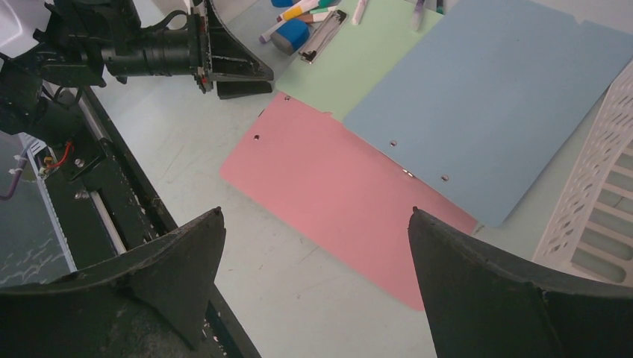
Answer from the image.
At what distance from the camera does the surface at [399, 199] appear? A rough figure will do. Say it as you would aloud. thirty-eight centimetres
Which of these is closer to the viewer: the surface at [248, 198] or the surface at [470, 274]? the surface at [470, 274]
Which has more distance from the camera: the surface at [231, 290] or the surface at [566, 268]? the surface at [231, 290]
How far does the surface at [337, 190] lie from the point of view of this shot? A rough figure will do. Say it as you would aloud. forty centimetres
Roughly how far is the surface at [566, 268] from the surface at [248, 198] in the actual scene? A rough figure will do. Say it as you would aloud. thirty-four centimetres
